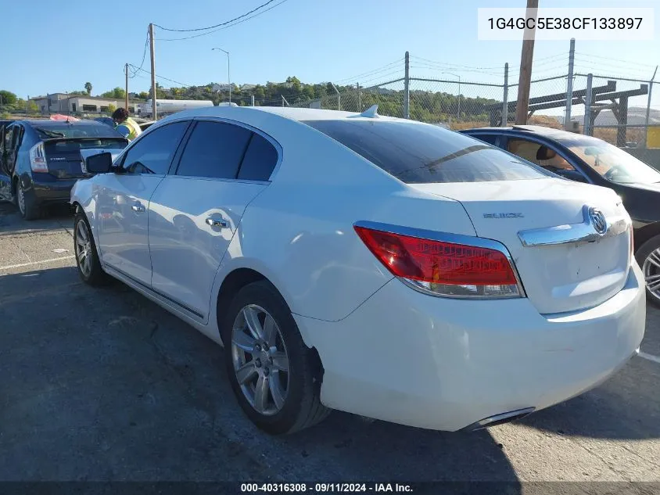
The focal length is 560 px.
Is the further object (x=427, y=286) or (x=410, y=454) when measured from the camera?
(x=410, y=454)

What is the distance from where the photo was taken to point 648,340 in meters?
4.33

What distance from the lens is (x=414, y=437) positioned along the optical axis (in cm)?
292

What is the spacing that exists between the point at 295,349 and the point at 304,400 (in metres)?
0.24

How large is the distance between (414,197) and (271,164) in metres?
0.98

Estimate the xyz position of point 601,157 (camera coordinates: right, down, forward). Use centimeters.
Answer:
(281, -93, 578)

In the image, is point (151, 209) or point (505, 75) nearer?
point (151, 209)

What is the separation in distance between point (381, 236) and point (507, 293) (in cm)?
53

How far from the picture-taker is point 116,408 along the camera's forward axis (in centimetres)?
312

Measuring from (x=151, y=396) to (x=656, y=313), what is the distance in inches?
170

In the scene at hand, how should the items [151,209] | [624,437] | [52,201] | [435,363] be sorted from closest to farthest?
[435,363]
[624,437]
[151,209]
[52,201]

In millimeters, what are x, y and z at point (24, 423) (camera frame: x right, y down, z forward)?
(-1616, 931, 2962)

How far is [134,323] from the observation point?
4403 mm

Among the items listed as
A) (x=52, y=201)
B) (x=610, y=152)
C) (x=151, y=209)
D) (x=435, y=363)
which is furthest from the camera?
(x=52, y=201)

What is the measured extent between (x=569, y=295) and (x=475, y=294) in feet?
1.59

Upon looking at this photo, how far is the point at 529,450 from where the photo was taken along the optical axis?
9.26ft

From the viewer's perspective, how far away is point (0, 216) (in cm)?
976

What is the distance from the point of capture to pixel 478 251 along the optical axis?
2.12 m

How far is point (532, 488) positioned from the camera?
253 cm

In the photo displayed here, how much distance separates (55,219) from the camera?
9.25 metres

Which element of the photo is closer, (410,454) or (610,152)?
(410,454)

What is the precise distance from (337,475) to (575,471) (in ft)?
3.71

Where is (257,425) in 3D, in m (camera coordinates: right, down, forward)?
(-0.37, 0.91, 2.87)
